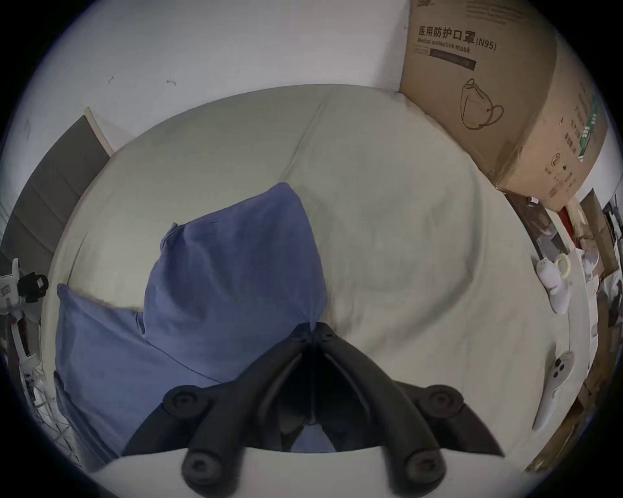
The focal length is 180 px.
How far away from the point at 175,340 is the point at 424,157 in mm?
405

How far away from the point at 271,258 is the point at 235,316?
60 millimetres

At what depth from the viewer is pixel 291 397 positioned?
6.6 centimetres

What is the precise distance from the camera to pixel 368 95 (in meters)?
0.421

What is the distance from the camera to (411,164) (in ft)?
0.760

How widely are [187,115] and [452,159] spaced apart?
0.830m

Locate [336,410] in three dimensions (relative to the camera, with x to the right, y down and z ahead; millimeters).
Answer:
(12, 78, 67)

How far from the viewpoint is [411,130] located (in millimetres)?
295

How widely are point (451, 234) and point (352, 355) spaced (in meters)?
0.185

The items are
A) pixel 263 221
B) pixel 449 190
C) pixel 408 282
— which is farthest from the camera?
pixel 449 190

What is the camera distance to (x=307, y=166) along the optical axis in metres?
0.228

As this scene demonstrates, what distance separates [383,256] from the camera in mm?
162

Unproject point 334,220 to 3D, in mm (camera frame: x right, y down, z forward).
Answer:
(23, -29, 184)

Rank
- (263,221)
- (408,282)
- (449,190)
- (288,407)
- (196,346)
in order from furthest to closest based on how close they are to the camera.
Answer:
(449,190) → (263,221) → (408,282) → (196,346) → (288,407)

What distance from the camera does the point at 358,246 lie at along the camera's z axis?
0.553ft

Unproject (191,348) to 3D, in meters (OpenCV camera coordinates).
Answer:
(-0.101, 0.084, 0.119)

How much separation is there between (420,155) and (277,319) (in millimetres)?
317

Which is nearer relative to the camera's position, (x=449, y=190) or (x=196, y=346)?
(x=196, y=346)

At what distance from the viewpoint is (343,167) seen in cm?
22.6

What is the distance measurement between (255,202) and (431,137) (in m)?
0.374

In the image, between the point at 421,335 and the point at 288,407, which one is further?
the point at 421,335

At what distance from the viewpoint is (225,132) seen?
311mm

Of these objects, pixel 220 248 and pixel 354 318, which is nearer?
pixel 354 318
